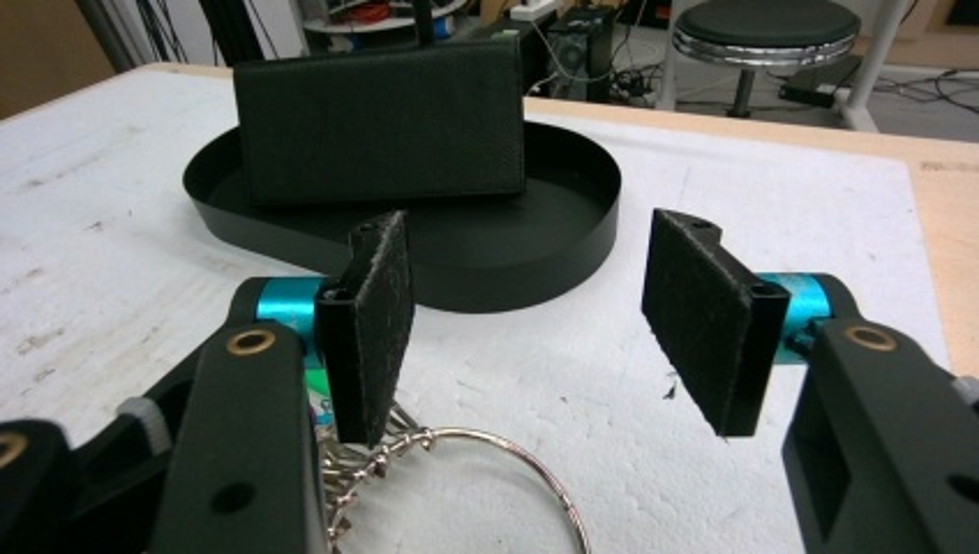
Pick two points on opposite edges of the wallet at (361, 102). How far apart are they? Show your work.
Actual span ≈ 18.4 cm
Opposite edges: (237, 108), (521, 95)
Span in the image = √((521 - 237)² + (108 - 95)²) = 284 px
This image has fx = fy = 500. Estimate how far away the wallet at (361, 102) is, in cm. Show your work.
Distance = focal length · actual span / span in the image = 500 · 18.4 / 284 = 32.4 cm
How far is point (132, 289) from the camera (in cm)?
29.1
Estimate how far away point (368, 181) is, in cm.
32.1
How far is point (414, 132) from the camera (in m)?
0.312
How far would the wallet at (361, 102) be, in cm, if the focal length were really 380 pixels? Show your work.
Distance = focal length · actual span / span in the image = 380 · 18.4 / 284 = 24.6 cm
